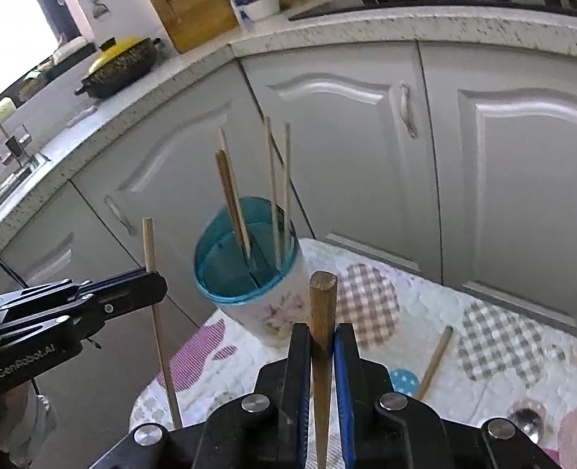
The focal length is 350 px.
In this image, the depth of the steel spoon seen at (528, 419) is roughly 23.3 centimeters.
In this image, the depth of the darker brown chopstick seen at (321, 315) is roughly 10.8 centimeters.
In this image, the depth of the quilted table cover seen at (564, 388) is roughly 23.6 centimeters.
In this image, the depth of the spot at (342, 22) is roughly 48.8 centimeters.
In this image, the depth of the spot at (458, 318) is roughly 34.4 centimeters.
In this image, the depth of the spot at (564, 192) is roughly 43.4 centimeters.
